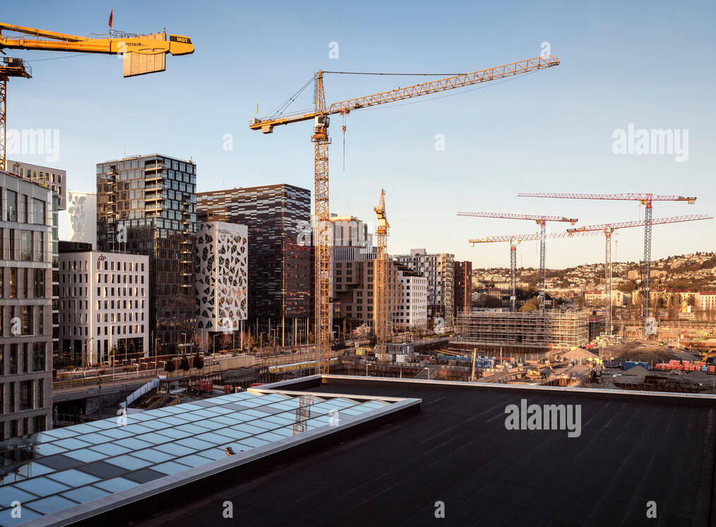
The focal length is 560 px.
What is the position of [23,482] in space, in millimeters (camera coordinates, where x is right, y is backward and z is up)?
(-5445, -8828, -3559)

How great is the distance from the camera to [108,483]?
9055 mm

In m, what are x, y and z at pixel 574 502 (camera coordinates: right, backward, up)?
(3.70, -9.71, -4.11)

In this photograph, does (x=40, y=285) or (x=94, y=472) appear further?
(x=40, y=285)

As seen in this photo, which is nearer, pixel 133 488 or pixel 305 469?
pixel 133 488

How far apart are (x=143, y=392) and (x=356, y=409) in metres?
43.1

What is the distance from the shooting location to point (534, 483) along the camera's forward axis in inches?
421

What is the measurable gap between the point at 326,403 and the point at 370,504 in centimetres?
802

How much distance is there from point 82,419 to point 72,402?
133 inches

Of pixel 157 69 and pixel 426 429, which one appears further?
pixel 157 69

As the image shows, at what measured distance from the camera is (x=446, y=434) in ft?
48.3

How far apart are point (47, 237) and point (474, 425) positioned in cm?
3126

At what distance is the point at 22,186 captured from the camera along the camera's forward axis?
112ft

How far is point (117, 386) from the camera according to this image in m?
57.2

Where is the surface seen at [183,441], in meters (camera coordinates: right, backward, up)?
(-3.75, -11.78, -3.82)

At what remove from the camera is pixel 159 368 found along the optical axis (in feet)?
237

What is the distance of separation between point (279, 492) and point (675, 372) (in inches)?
3026

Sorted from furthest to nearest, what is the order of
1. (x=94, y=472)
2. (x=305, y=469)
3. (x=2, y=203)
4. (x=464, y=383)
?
(x=2, y=203), (x=464, y=383), (x=305, y=469), (x=94, y=472)

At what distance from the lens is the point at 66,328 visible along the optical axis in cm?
7315

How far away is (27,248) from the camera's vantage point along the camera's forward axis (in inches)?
1341

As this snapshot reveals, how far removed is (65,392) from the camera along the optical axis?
52.8m

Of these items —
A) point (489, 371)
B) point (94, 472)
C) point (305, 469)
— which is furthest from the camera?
point (489, 371)

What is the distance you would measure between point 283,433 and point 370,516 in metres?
4.67
